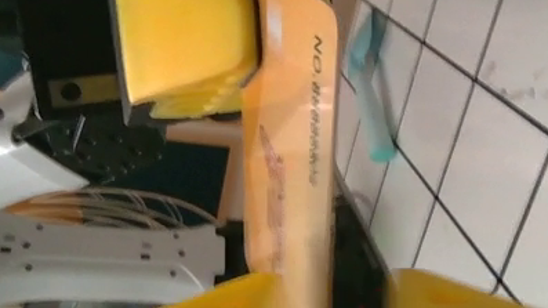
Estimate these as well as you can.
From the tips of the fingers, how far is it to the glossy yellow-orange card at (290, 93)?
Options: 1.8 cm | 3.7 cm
3.7 cm
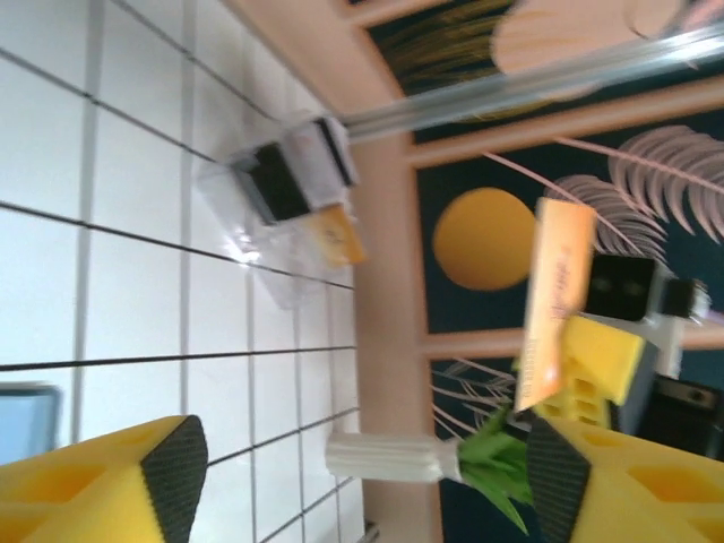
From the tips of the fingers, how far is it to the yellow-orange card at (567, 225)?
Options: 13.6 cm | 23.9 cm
13.6 cm
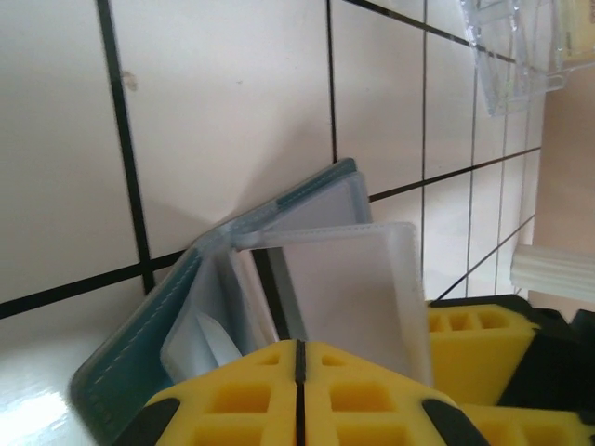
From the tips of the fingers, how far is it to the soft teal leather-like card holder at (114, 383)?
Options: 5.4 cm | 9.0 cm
5.4 cm
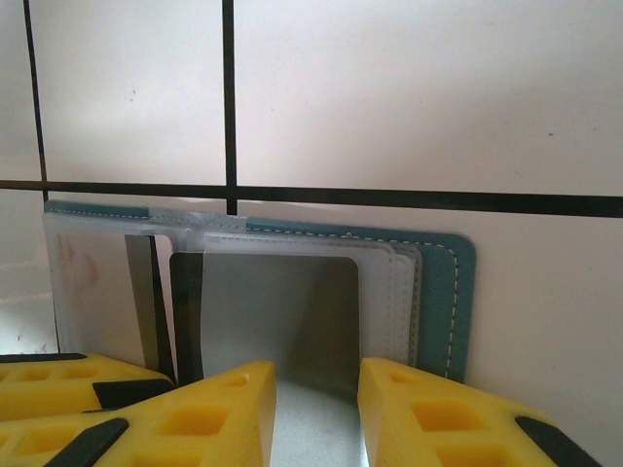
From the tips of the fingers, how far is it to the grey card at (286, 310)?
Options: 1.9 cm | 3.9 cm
1.9 cm
